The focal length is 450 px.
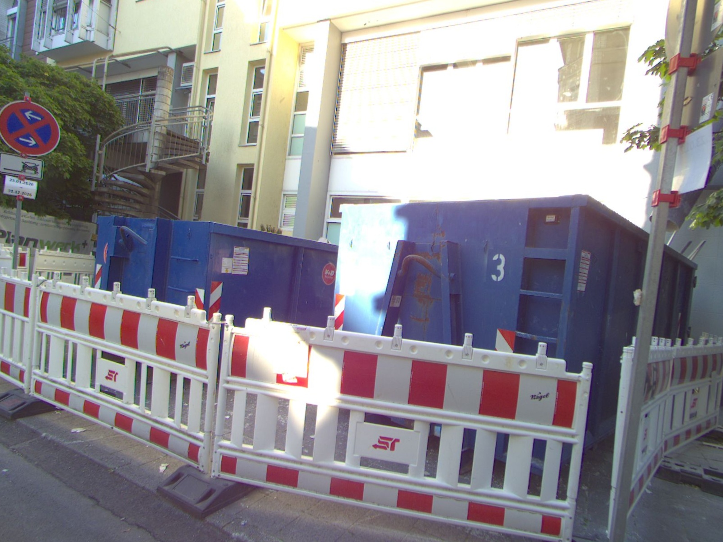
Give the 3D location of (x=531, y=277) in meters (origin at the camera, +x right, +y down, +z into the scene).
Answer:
(1.29, 0.05, 3.37)

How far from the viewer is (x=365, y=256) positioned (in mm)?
4382

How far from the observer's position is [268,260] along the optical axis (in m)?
5.18

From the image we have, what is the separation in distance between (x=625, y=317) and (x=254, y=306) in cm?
387

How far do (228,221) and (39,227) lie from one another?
4.44m

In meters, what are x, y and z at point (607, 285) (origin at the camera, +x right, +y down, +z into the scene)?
(2.07, 0.12, 3.74)

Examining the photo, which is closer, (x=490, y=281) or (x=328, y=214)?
(x=490, y=281)

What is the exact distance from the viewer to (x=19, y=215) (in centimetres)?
989

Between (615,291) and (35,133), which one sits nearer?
(615,291)

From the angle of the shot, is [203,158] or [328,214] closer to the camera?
[203,158]

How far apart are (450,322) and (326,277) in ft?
9.32

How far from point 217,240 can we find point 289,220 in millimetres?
2176

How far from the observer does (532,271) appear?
3.37 m

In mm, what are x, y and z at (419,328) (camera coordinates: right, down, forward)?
(506, 485, 3867)

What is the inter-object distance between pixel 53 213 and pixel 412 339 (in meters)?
10.9

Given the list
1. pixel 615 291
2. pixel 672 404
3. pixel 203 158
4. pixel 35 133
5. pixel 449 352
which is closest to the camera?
pixel 449 352

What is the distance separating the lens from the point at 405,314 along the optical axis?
13.1ft

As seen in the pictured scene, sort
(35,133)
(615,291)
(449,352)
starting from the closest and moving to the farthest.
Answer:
(449,352) < (615,291) < (35,133)

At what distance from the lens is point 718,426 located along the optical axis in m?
5.47

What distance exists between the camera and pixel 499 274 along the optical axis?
11.2ft

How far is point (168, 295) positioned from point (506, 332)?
11.6 ft

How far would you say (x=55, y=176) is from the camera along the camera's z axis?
9.52 metres

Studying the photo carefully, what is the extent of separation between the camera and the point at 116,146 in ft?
40.4
